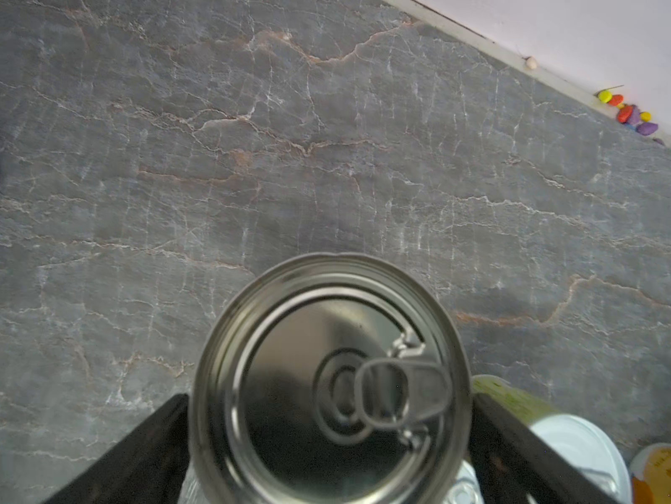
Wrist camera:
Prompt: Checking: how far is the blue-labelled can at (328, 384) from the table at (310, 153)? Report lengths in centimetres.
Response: Estimated: 15.6 centimetres.

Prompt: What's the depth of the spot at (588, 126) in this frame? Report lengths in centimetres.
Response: 24.1 centimetres.

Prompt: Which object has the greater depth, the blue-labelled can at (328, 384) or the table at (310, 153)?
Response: The more distant is the table.

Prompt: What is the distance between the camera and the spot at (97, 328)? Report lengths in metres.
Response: Estimated at 0.175 metres.

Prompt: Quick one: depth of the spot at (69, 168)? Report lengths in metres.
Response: 0.178 metres, roughly.

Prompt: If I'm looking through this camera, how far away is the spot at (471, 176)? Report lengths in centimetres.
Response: Roughly 22.1 centimetres from the viewpoint.

